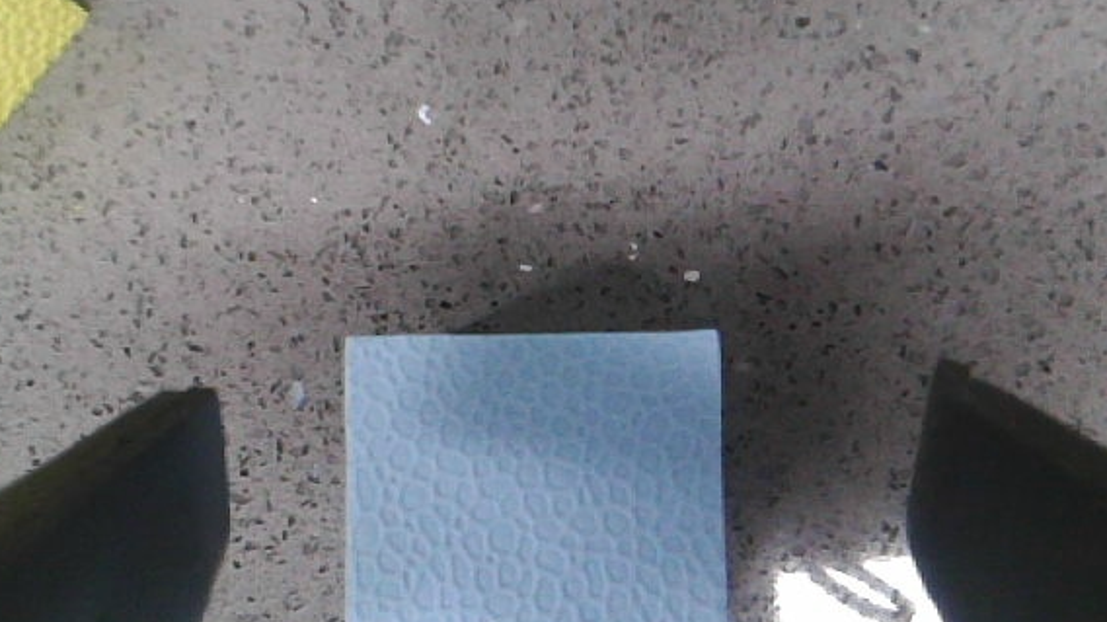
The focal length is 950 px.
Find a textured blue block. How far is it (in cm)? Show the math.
Location: (538, 582)
Edges: (349, 534), (722, 534)
Size in the image = 722 − 349 = 373 px
Real size ≈ 5.7 cm
Depth = focal length × real size ÷ size in the image = 950 × 5.7 ÷ 373 = 14.5 cm
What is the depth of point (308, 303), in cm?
21.7
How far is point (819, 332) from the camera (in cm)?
20.2
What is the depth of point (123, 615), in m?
0.08
